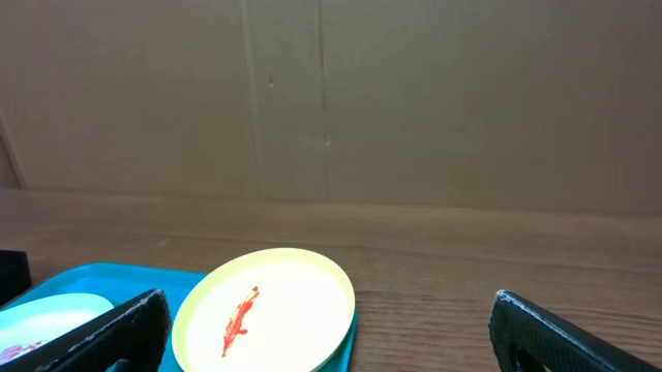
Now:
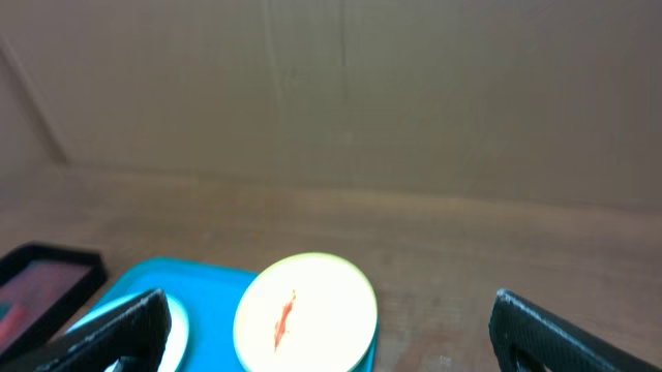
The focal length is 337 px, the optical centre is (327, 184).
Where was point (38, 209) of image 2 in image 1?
out of view
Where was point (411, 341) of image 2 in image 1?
[397, 341]
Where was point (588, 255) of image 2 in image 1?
[590, 254]
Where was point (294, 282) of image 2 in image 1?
[256, 280]
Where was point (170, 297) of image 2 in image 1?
[102, 298]
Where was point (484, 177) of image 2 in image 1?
[469, 182]
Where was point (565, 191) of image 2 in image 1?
[554, 195]
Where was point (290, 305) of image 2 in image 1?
[249, 303]
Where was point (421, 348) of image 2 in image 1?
[410, 348]
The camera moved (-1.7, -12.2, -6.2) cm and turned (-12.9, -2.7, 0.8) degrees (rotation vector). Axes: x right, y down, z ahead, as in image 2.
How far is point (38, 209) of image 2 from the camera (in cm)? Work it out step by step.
In image 1: out of view, so can't triangulate
Estimated depth ≈ 76.8 cm
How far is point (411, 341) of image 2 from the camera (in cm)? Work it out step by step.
In image 1: (397, 341)
Lens distortion: small
With the camera's turn undone = (397, 341) rotated by (12.9, 2.7, -0.8) degrees = (410, 256)
Shift in y = 256 − 341 = -85 px
Pixels from centre = 256 − 184 = 72 px
Depth = (focal length × move down − pixels from centre × move ahead) ÷ shift = (337 × (-12.2) − 72 × (-6.2)) ÷ (-85) = (-4111.4 − (-446.4)) ÷ (-85) = -3665 ÷ (-85) = 43.1 cm
